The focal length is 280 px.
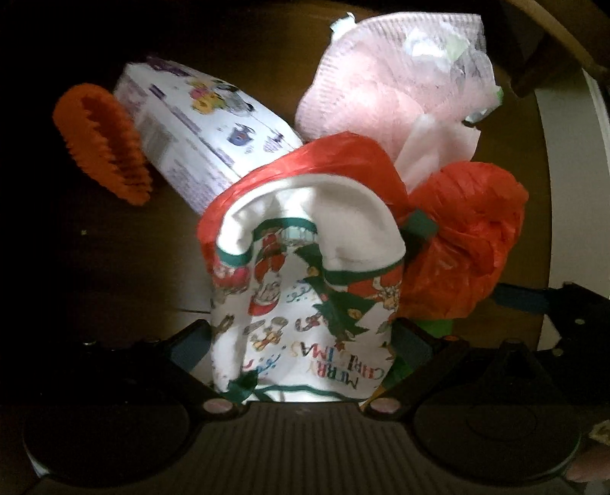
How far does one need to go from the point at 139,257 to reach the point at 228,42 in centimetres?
19.2

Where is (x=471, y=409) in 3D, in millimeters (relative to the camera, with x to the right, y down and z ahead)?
(39, 37, 52)

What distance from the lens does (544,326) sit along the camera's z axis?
22.2 centimetres

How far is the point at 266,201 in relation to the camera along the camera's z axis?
0.09 metres

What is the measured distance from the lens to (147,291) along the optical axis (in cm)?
19.5

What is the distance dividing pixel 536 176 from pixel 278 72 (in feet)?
0.82

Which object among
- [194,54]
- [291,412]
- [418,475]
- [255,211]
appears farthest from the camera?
[194,54]

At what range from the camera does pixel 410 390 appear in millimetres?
65

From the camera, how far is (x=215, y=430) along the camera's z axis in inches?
2.00

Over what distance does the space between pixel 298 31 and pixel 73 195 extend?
0.786 ft

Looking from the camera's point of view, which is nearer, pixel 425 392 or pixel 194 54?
pixel 425 392

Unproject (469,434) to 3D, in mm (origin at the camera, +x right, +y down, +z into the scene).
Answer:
(34, 38, 44)

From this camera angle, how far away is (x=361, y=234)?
9.2 cm

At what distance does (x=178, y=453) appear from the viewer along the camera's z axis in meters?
0.04

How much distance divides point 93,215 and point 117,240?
0.106 ft

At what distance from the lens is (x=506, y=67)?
0.18m

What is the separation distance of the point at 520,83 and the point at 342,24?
0.18 m

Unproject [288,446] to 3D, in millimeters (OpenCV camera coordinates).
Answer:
(-4, 38, 47)

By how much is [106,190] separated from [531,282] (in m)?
0.38

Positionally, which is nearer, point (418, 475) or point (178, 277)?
point (418, 475)

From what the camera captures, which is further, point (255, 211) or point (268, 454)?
point (255, 211)

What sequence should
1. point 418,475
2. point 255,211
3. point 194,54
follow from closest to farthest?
point 418,475 → point 255,211 → point 194,54

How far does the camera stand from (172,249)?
0.20m
